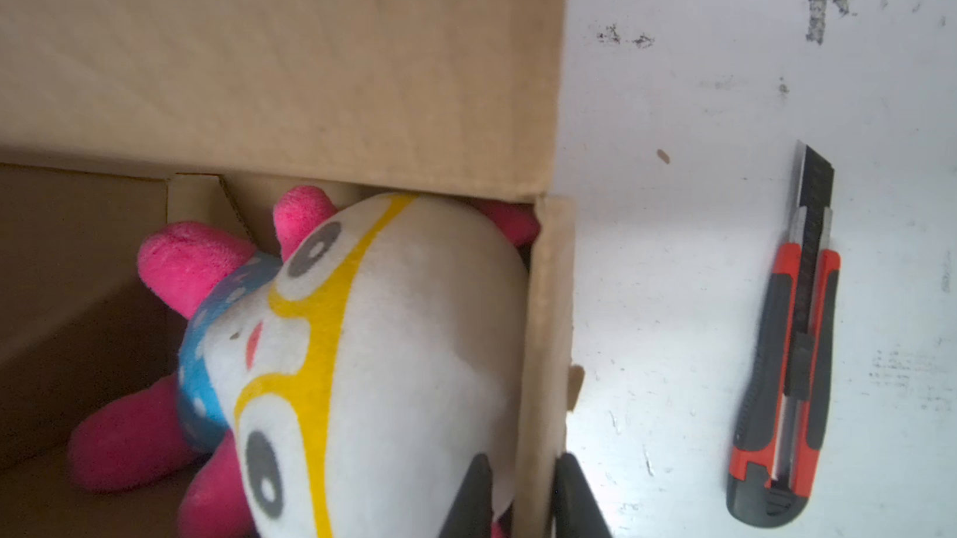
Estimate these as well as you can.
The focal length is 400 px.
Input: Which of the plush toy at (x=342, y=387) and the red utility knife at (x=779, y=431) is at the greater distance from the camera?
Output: The red utility knife
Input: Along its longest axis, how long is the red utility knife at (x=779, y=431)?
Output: Roughly 16.3 cm
